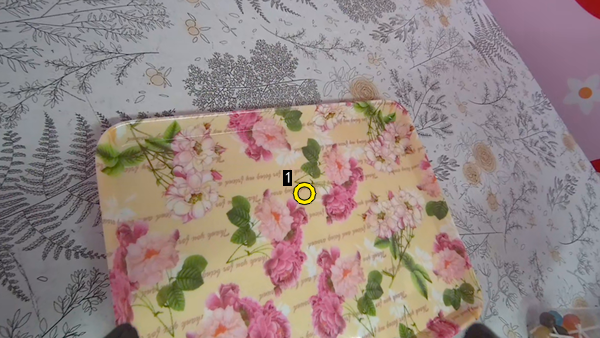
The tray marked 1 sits 18.6 centimeters from the gripper's fingertips.
